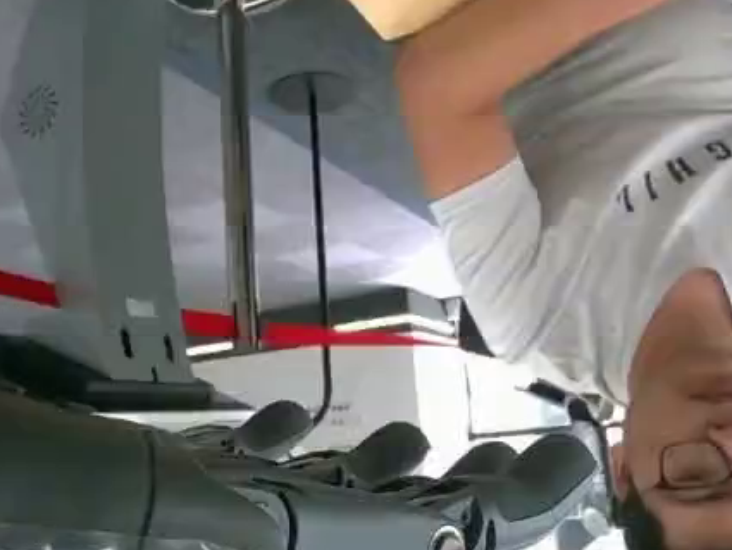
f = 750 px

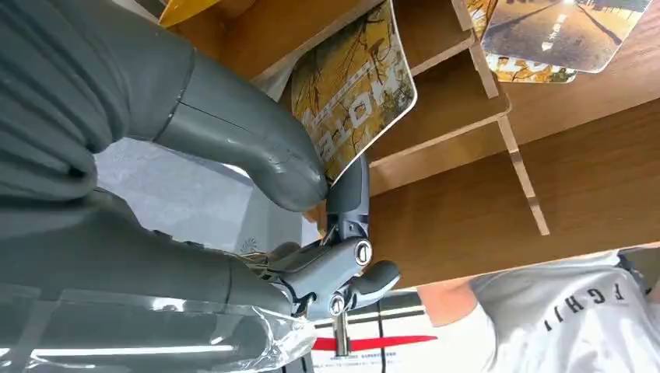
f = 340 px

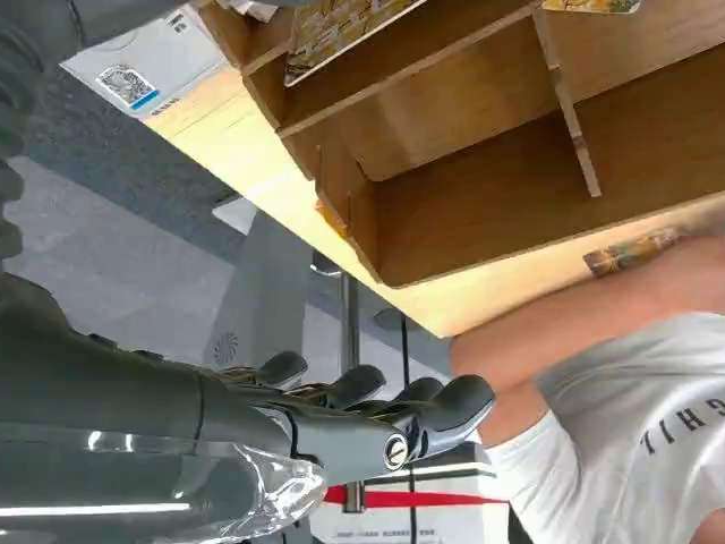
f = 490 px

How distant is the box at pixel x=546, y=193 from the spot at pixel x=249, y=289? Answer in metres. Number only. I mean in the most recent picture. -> 1.25
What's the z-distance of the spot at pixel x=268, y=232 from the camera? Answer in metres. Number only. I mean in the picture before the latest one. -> 1.32
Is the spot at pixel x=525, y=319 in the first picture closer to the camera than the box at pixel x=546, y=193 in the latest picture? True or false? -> False
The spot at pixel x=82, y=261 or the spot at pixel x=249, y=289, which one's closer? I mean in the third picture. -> spot at pixel x=249, y=289
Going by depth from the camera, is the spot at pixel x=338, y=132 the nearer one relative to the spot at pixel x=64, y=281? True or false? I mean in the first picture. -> False
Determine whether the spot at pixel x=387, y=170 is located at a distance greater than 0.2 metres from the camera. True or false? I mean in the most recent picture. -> True
